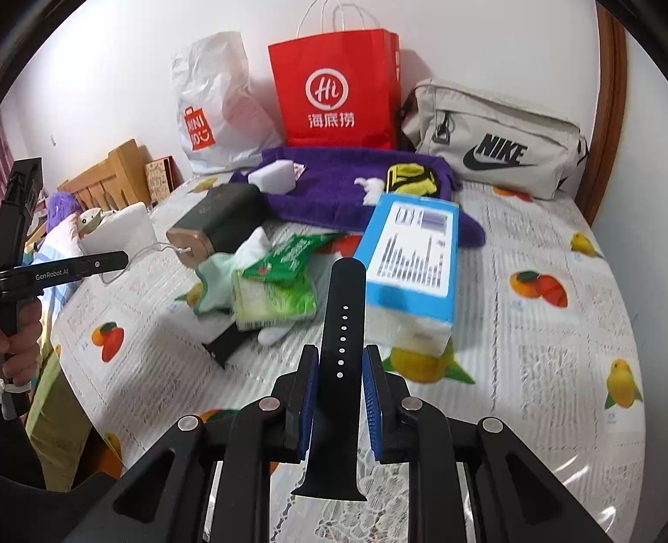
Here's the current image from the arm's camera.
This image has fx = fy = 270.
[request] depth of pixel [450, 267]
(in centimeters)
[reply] 20.1
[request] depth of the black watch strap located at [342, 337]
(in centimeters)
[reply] 12.0
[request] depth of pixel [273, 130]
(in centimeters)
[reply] 52.3
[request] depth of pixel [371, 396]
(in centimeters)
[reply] 8.4
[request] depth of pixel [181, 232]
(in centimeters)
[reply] 28.3
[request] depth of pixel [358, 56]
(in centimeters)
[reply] 35.1
